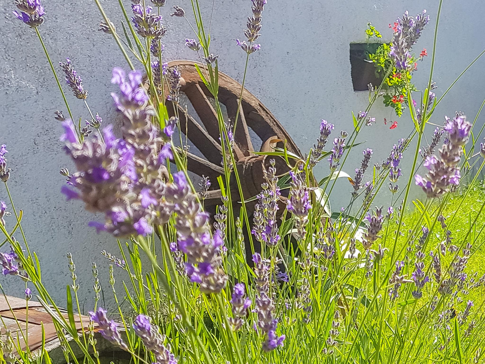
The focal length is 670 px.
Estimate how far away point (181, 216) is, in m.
0.347
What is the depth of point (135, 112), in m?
0.340
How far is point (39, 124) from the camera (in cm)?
79.4
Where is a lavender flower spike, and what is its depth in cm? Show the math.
Pixel: (446, 160)
Edge pixels: (429, 196), (464, 115)
Apparent size = sqrt((464 - 429)^2 + (196 - 115)^2) = 88 px
True size: about 5.3 cm
Depth = focal length * true size / apparent size = 670 * 5.3 / 88 = 40.4 cm
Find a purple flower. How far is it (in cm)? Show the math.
Pixel: (267, 208)
Edge pixels: (265, 243), (271, 159)
Apparent size = sqrt((271 - 265)^2 + (243 - 159)^2) = 84 px
True size: about 7.0 cm
Depth = focal length * true size / apparent size = 670 * 7.0 / 84 = 55.8 cm
